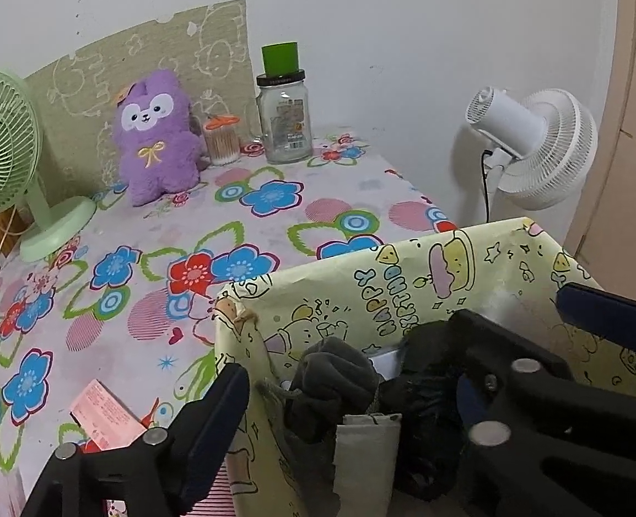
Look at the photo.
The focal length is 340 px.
> Between the purple plush toy @ (155, 137) and the small swab jar @ (222, 143), which is nearer the lens?
1: the purple plush toy
2: the small swab jar
1
> From where this photo was taken, how far away is the pink card @ (108, 413)?
1: 10.2 centimetres
2: 20.3 centimetres
2
> The pale yellow cartoon-print box @ (458, 258) — depth?
1: 18.3 centimetres
2: 12.2 centimetres
1
> Estimate the true distance between the spot at pixel (585, 146) and the small swab jar @ (222, 143).
1: 36.2 centimetres
2: 115.2 centimetres
3: 20.3 centimetres
4: 64.5 centimetres
4
> What is the distance between the spot at pixel (144, 36) and the flowered table @ (127, 280), measured point to point?
1: 42.2 centimetres
2: 65.0 centimetres
1
> The flowered table @ (127, 280) or the green lid @ (280, 60), which one's closer?
1: the flowered table
2: the green lid
1
